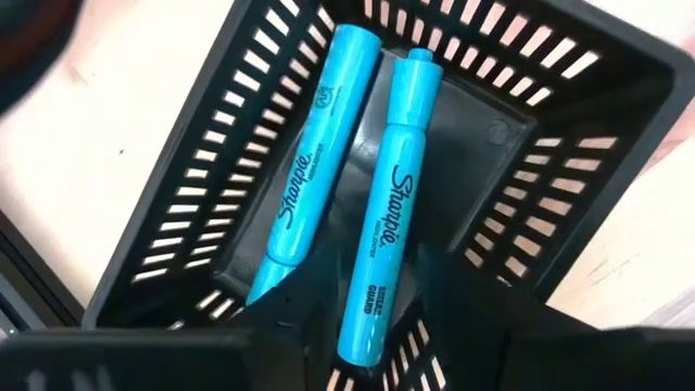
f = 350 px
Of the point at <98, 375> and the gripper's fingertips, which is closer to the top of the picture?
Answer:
The gripper's fingertips.
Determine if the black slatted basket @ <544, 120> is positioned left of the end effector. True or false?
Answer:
False.
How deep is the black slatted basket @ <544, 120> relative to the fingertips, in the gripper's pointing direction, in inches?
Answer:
Approximately 1.5in.
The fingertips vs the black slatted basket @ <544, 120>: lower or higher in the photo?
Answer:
Lower.
